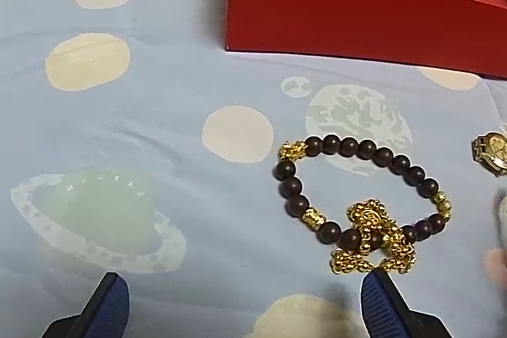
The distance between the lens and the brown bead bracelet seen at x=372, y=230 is 14.8 cm.
